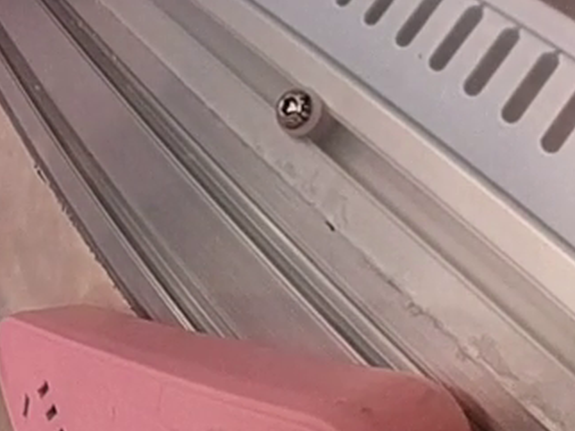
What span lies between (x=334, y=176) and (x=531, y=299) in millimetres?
54

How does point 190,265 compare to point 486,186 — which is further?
point 190,265

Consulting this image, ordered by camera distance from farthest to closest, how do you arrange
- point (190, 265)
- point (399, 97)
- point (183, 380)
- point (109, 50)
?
point (109, 50)
point (190, 265)
point (399, 97)
point (183, 380)

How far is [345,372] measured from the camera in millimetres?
110

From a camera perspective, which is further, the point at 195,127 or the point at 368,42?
the point at 195,127

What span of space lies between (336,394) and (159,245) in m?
0.09

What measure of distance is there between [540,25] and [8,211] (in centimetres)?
19.4

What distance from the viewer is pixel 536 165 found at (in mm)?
123

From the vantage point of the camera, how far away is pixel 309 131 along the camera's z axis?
151 mm

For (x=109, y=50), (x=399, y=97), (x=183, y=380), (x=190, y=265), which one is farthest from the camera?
(x=109, y=50)

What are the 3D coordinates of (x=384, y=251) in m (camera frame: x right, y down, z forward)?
(0.022, 0.008, 0.140)

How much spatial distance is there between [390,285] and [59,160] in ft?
0.42

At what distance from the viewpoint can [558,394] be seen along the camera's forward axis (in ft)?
0.38

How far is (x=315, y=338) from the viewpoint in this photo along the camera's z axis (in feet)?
0.48

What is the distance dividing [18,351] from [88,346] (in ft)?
0.12

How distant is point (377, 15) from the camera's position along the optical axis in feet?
0.48

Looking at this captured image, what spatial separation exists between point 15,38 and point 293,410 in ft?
0.70

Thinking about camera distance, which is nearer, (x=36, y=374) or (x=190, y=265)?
(x=36, y=374)

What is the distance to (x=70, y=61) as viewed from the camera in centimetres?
21.5

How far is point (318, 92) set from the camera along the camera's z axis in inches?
6.07

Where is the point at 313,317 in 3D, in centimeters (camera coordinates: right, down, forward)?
(0.6, 2.4, 14.8)

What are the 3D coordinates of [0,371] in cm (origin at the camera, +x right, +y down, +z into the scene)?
(-8.3, 4.5, 16.7)

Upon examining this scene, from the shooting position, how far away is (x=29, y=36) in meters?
0.23
